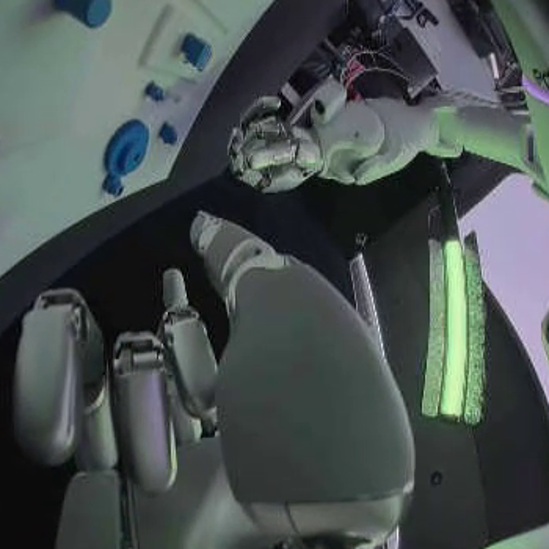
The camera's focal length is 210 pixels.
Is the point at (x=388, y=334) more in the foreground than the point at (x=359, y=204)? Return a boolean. true
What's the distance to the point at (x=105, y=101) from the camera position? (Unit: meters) 0.126
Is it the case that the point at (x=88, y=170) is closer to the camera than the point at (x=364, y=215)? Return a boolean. true
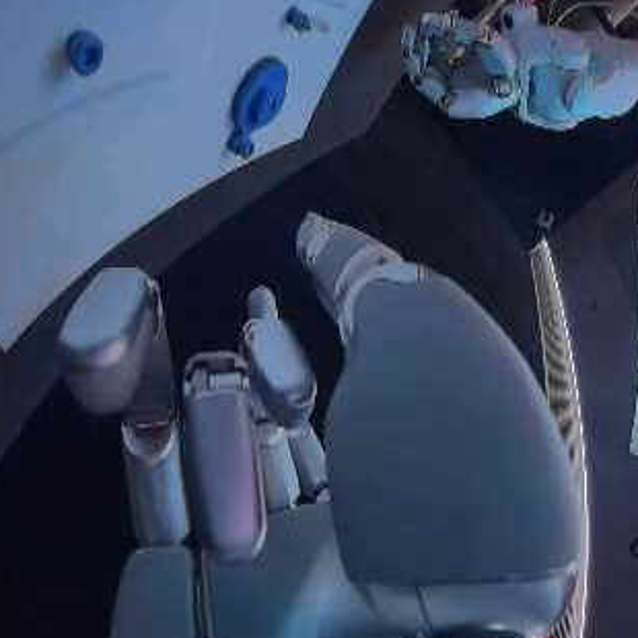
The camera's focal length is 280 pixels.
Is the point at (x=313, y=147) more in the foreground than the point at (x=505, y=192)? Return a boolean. true
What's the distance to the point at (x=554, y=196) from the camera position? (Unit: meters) 1.946
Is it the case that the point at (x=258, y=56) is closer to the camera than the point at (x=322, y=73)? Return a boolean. true
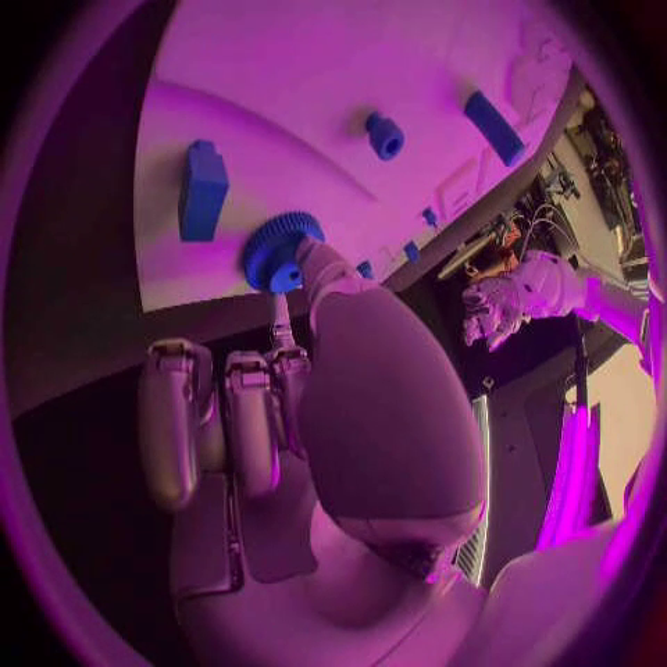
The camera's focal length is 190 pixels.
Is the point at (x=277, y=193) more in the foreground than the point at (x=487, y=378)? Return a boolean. true
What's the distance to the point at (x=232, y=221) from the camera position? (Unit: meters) 0.084
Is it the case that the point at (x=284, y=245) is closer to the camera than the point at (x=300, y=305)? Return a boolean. true
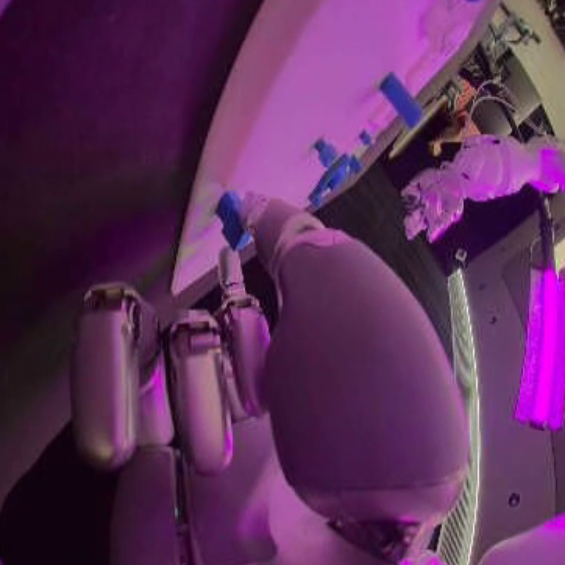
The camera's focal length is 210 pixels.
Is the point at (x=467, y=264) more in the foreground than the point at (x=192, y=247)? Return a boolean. false
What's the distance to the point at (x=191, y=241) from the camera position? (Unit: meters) 0.135
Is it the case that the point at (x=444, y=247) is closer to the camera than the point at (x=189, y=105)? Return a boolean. false
